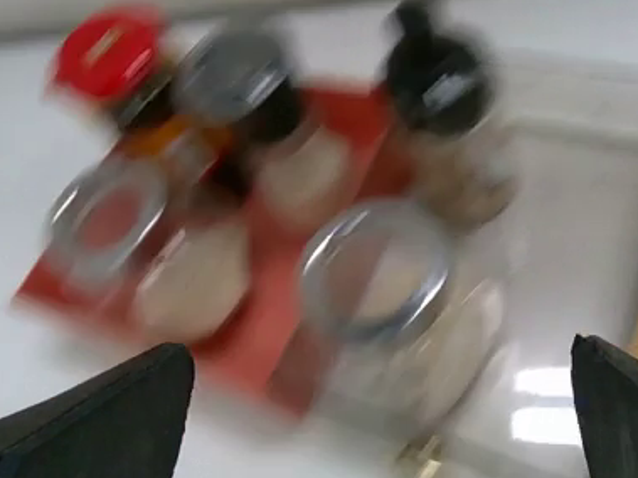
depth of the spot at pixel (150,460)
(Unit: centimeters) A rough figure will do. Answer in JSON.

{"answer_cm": 13}

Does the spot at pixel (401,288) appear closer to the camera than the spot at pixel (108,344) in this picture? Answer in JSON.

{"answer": true}

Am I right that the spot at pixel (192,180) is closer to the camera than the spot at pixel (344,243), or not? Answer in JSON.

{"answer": false}

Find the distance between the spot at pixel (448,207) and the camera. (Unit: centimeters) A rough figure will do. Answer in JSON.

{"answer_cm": 39}

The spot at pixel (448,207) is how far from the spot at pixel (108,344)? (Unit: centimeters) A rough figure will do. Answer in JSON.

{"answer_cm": 24}

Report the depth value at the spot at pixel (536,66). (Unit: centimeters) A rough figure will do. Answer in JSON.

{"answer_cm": 44}

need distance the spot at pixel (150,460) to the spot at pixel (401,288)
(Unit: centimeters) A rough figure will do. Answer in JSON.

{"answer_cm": 17}

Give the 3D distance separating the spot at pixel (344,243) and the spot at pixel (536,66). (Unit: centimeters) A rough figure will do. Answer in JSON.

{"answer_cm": 23}

